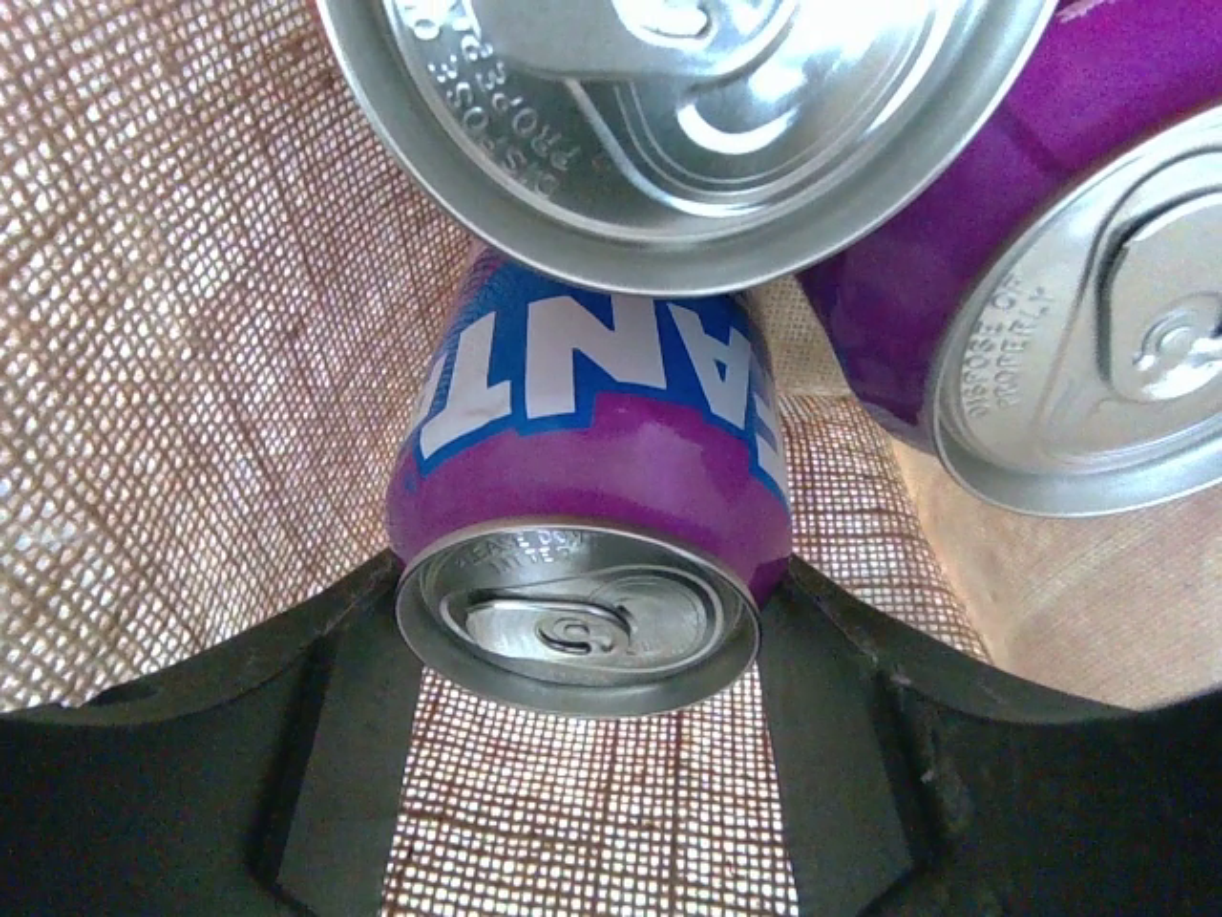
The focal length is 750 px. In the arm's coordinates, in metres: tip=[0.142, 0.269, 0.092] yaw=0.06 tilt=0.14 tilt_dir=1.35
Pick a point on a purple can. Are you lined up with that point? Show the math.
Purple can: at (1024, 325)
Going straight down, the gripper lands at: (589, 556)
Gap right in the picture ≈ 0.046 m
Gap up in the picture ≈ 0.071 m
Picture right, in the arm's axes = (cos(yaw), sin(yaw)) = (cos(0.06), sin(0.06)) = (0.998, 0.060)
Picture up, in the arm's axes = (-sin(yaw), cos(yaw)) = (-0.060, 0.998)
Move = gap right × picture right + gap up × picture up = 0.046 × (0.998, 0.060) + 0.071 × (-0.060, 0.998) = (0.042, 0.074) m
Goal = tip + move = (0.142, 0.269) + (0.042, 0.074) = (0.184, 0.343) m
Length of the move = √(0.042² + 0.074²) = 0.085 m
Lined up (within 0.02 m)? 0.085 ≥ 0.02, so no
